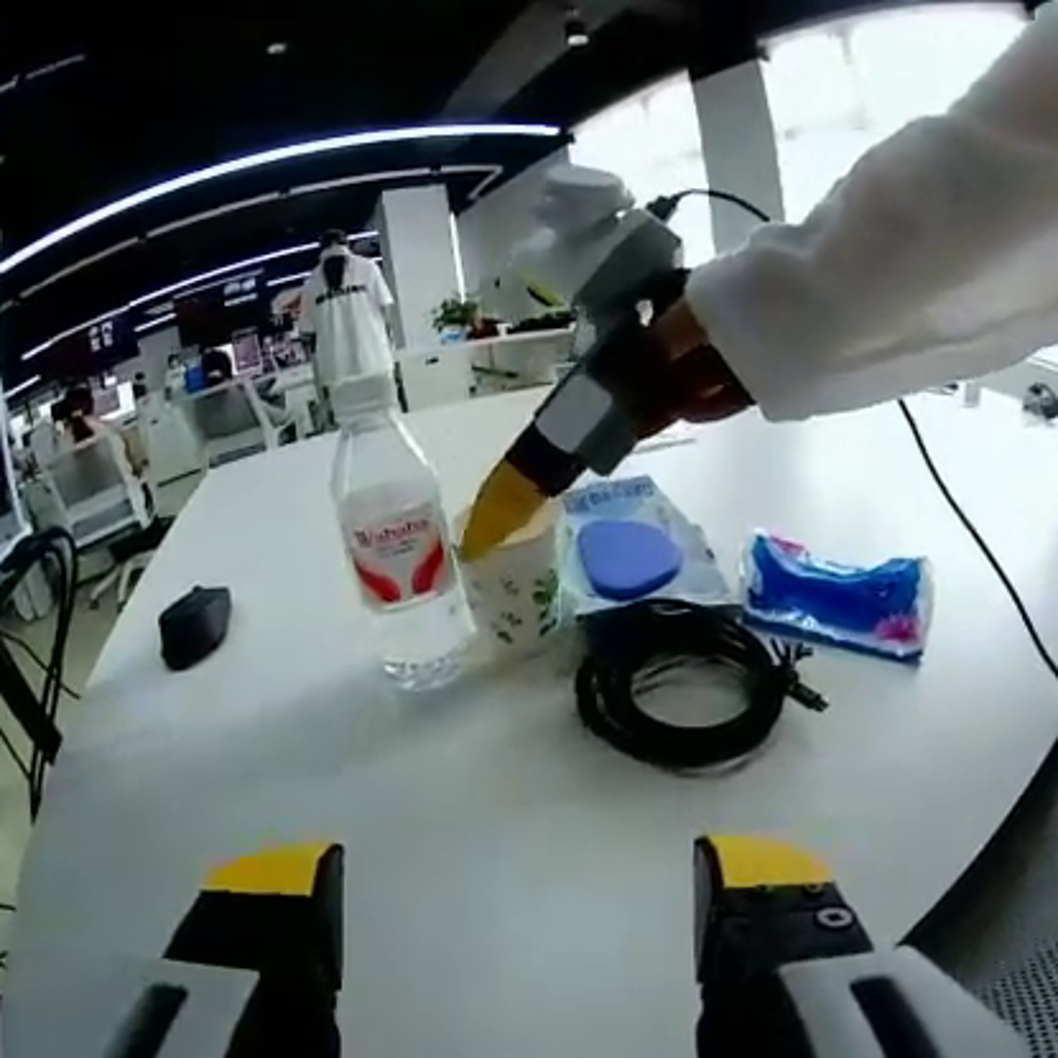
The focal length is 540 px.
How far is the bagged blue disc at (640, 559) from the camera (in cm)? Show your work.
Physical size ≈ 7.7 cm
Opposite edges: (579, 559), (681, 559)
Apparent size = 681 - 579 = 102 px
Distance from the camera = focal length * physical size / apparent size = 540 * 7.7 / 102 = 40.8 cm
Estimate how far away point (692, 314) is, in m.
0.194
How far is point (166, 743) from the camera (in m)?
0.288
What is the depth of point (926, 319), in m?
0.140
